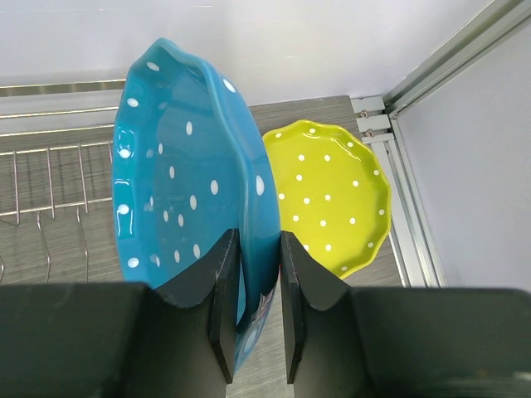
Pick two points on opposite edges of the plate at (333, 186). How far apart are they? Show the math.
Actual size ≈ 18.6 cm
Edges: (318, 123), (349, 273)
Apparent size = sqrt((349 - 318)^2 + (273 - 123)^2) = 153 px
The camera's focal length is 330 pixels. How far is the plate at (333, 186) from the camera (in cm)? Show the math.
Depth = focal length * actual size / apparent size = 330 * 18.6 / 153 = 40.1 cm
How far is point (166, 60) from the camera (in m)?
0.201
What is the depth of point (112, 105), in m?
0.343
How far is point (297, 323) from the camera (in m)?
0.066
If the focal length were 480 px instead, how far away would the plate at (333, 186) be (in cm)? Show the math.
Depth = focal length * actual size / apparent size = 480 * 18.6 / 153 = 58.4 cm
